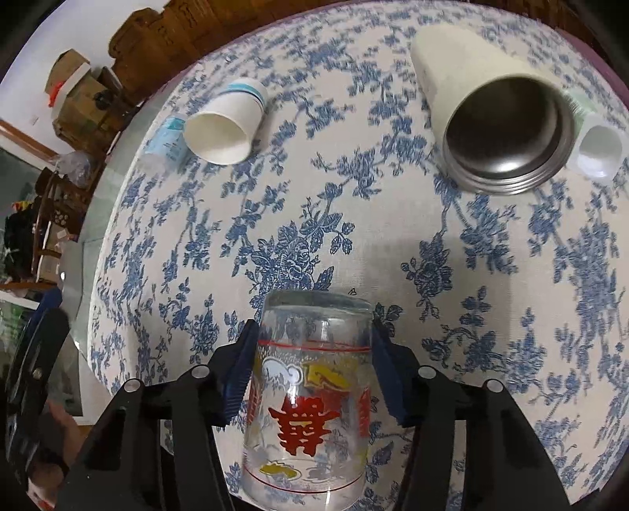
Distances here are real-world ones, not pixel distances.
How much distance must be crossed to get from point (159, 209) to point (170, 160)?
0.064 meters

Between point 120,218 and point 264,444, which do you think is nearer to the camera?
point 264,444

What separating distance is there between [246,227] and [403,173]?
12.7cm

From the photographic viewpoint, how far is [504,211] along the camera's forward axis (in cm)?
11.7

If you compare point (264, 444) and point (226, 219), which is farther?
point (226, 219)

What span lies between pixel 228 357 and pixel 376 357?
0.203 ft

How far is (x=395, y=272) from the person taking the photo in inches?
5.43

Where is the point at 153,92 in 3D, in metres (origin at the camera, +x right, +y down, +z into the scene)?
(-1.112, -1.199, 1.076)

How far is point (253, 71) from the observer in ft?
0.936

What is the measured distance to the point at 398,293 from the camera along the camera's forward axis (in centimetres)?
13.4

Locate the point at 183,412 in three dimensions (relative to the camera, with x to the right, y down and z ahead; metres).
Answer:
(-0.038, 0.043, 0.054)

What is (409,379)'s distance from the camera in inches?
2.86

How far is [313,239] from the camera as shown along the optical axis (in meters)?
0.164

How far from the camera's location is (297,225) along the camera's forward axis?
0.172 m

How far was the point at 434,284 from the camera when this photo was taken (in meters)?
0.127

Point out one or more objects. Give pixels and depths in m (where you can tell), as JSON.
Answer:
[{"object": "small white cup", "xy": [600, 149]}, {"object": "clear glass cup", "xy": [311, 397]}, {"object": "floral tablecloth", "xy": [354, 236], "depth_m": 0.154}]

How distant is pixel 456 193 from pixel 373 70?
17.6cm

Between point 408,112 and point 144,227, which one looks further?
point 144,227
